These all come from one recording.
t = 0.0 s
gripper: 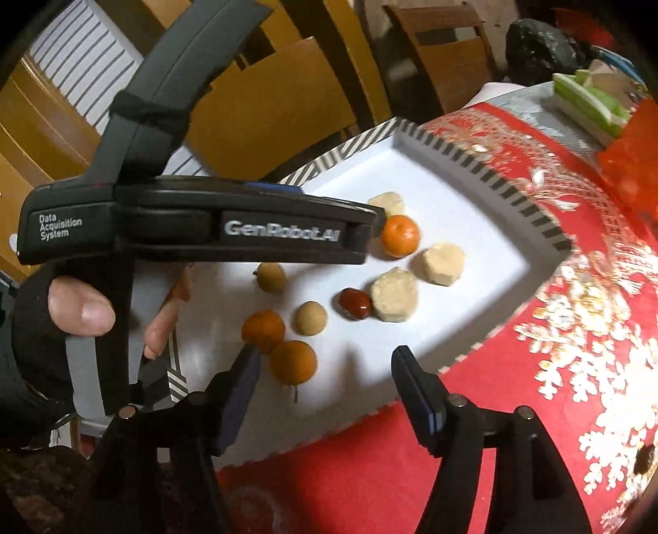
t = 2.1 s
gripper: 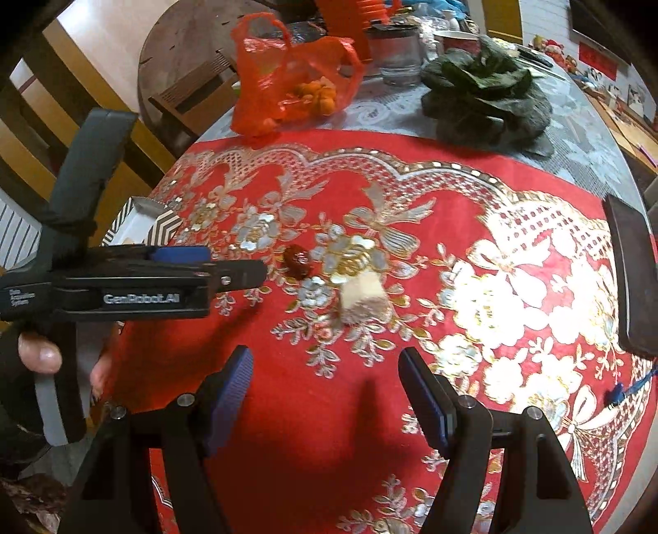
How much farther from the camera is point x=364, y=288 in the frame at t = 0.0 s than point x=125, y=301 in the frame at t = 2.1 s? 9.8cm.
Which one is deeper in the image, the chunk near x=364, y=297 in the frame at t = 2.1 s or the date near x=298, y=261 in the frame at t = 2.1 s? The date.
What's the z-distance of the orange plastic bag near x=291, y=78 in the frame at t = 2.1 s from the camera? 33.0cm.
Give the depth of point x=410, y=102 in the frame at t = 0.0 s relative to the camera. 61.7cm.
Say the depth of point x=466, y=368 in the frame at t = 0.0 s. 13.1cm.
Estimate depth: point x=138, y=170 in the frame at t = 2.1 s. 65.5cm.
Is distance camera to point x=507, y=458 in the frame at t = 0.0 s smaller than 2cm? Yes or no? No.
